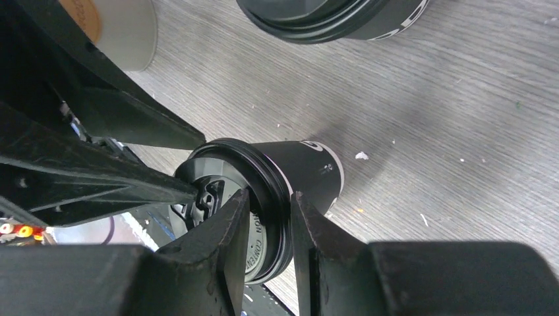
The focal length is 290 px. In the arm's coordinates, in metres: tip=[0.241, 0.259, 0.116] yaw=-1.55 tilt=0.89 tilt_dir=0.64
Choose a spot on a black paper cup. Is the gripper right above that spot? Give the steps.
Black paper cup: pixel (280, 168)
Where the gripper would land: (270, 196)
Error right in the image ≈ -0.002 m
Error up in the image ≈ 0.013 m
Image right, in the arm's axes = (cos(yaw), sin(yaw)) = (cos(-1.55), sin(-1.55)) = (0.021, -1.000)
Image up, in the arm's axes = (-sin(yaw), cos(yaw)) = (1.000, 0.021)
Move = error right × image right + error up × image up = -0.002 × (0.021, -1.000) + 0.013 × (1.000, 0.021) = (0.013, 0.002) m
Target = tip + move = (0.241, 0.259) + (0.013, 0.002) = (0.254, 0.261) m
Distance to move = √(0.013² + 0.002²) = 0.013 m
Lined up (within 0.02 m)? 0.013 < 0.02, so yes
